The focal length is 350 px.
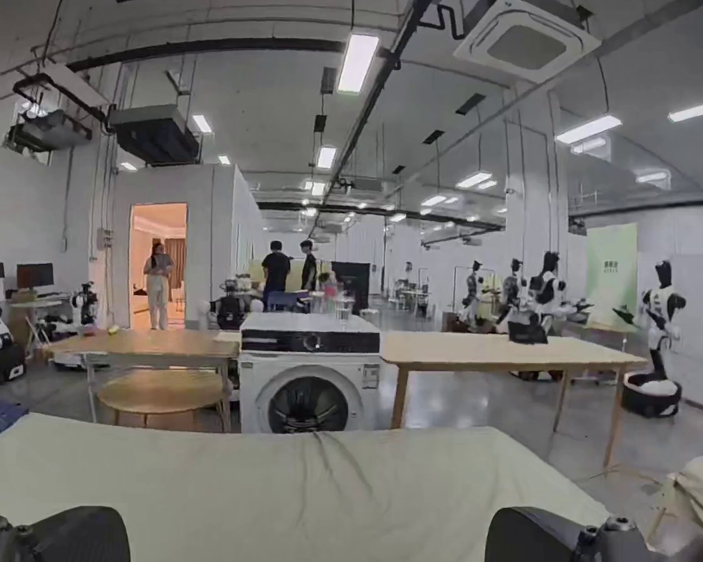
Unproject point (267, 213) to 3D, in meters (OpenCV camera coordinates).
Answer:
(-1.911, -1.617, 8.041)

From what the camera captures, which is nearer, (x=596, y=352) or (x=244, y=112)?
(x=596, y=352)

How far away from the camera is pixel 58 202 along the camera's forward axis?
4.635 meters

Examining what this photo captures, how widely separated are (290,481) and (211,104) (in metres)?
8.451

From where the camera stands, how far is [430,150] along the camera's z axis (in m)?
8.868

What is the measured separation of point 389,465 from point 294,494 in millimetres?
283

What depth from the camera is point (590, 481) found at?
158.8 cm

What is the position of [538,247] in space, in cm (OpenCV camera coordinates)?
(345.1, -71.4, 608.2)

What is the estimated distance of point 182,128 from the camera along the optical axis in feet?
16.284

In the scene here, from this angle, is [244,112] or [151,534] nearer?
[151,534]

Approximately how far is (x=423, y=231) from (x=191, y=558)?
803.8 centimetres

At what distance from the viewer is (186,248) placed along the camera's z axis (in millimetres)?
5906

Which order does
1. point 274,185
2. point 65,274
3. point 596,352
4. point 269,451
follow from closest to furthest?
point 269,451 < point 596,352 < point 65,274 < point 274,185

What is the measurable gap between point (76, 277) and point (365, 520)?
6226mm

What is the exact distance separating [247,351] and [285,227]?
6984 millimetres

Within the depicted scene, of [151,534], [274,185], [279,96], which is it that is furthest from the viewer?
[274,185]

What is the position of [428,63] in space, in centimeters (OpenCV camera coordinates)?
(150.3, -404.1, 579.4)

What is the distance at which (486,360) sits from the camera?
151.0cm

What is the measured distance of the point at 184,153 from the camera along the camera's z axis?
18.084ft

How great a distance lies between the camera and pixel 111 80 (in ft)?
14.708

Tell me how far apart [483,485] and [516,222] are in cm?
651.5

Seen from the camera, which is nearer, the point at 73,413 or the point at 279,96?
the point at 73,413

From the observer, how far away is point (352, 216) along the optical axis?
26.414ft
